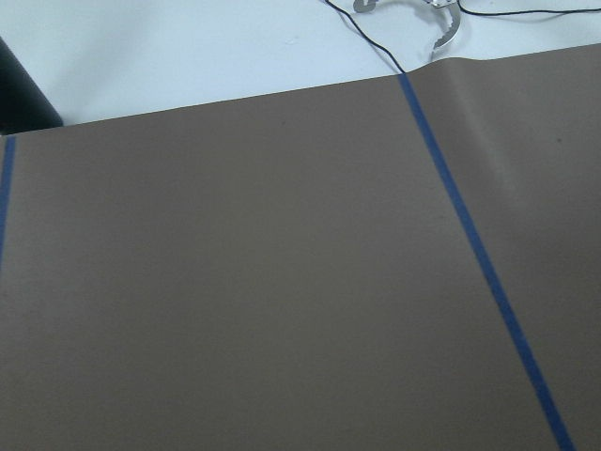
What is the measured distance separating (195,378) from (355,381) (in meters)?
0.132

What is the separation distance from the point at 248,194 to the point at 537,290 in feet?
0.936

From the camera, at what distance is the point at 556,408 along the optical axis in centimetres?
32.9

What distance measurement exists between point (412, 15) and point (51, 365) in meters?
0.652

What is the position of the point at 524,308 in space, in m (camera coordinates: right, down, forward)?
(0.189, 0.068, 0.370)

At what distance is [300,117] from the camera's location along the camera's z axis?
50.1 centimetres

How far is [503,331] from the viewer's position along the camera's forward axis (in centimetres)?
36.2

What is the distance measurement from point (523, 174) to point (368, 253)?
18.1 centimetres

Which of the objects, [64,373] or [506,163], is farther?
[506,163]

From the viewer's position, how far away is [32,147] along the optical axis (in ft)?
1.661

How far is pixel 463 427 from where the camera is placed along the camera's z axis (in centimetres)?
32.8

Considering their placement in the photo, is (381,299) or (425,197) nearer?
(381,299)

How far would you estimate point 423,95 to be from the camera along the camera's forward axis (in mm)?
502

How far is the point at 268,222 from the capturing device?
436 millimetres

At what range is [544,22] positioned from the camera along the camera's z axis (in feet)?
2.140

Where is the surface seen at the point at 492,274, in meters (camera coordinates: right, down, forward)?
(0.170, 0.041, 0.387)

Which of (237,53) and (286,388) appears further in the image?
(237,53)

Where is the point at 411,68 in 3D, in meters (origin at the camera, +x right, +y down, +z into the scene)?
(0.153, -0.221, 0.604)

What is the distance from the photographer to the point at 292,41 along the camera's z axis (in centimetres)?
62.7

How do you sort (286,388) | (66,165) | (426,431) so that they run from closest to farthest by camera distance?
1. (426,431)
2. (286,388)
3. (66,165)

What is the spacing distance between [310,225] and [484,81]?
10.76 inches

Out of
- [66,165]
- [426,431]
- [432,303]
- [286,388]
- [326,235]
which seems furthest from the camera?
[66,165]

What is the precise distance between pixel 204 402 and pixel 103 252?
18.4 centimetres
